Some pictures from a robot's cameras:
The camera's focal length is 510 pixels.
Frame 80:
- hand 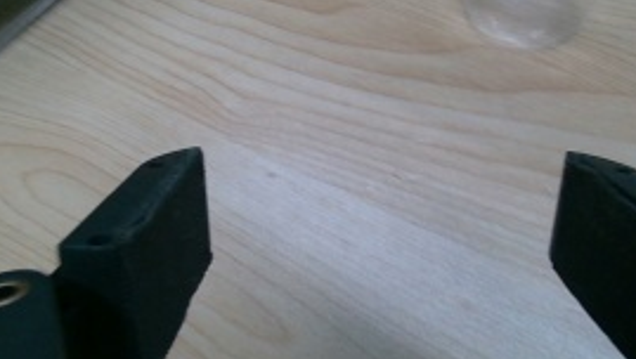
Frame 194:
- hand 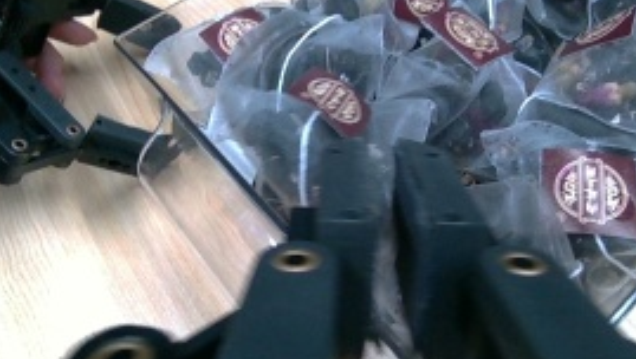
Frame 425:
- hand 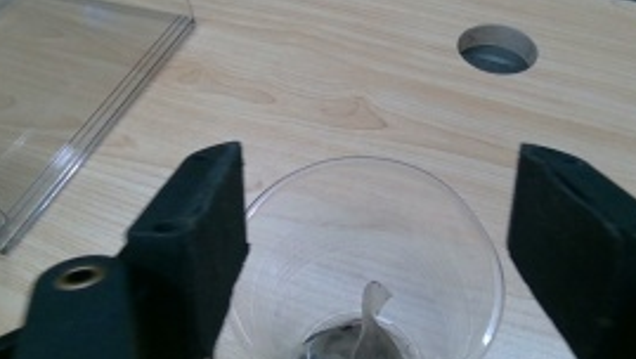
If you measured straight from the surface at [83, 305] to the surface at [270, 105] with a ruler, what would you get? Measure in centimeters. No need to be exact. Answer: about 25 cm
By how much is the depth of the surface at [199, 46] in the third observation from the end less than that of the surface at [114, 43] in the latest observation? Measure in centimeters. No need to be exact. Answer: 7 cm
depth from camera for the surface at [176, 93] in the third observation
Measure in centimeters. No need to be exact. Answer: about 31 cm
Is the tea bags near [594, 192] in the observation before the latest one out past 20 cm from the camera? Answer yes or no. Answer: no
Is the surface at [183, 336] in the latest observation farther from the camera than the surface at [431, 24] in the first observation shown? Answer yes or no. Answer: no
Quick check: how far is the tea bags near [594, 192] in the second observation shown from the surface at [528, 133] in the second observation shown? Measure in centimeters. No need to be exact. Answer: about 2 cm
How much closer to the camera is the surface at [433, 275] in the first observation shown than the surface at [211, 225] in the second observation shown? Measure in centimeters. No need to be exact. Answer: 8 cm
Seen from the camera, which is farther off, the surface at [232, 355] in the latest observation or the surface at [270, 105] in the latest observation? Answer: the surface at [270, 105] in the latest observation
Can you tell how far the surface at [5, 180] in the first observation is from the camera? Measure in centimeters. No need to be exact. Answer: about 17 cm
